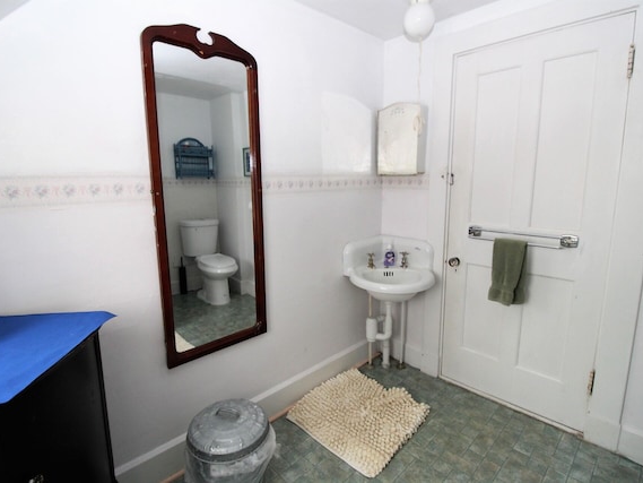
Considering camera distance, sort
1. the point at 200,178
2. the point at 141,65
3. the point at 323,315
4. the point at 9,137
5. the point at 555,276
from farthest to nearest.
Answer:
the point at 323,315 > the point at 555,276 > the point at 200,178 > the point at 141,65 > the point at 9,137

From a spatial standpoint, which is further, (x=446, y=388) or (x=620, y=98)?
(x=446, y=388)

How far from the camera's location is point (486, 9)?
1.87 meters

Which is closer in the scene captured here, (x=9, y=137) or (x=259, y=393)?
(x=9, y=137)

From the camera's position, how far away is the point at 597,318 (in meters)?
1.73

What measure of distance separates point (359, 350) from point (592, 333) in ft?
4.41

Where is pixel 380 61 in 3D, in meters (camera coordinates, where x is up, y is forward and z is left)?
(1.20, 2.33, -0.39)

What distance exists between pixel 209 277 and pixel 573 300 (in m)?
1.81

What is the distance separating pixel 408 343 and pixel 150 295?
1787 mm

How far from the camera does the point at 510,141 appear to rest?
6.20 feet

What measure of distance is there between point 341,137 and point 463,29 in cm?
88

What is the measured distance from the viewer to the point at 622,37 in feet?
5.07

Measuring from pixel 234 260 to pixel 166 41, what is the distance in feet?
3.21

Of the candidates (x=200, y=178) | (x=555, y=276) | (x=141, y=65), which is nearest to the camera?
(x=141, y=65)

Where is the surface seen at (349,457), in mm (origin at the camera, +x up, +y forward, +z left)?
(-1042, 1681, -134)

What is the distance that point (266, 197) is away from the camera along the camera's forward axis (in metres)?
1.78

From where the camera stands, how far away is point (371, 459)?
5.45 ft

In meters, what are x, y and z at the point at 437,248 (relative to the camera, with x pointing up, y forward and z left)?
(-0.04, 2.23, -0.74)

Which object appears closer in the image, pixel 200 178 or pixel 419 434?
pixel 200 178

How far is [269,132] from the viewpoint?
1762 millimetres

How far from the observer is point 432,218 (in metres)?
2.22

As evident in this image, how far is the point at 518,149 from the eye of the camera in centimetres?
187

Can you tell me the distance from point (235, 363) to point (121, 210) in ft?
3.04
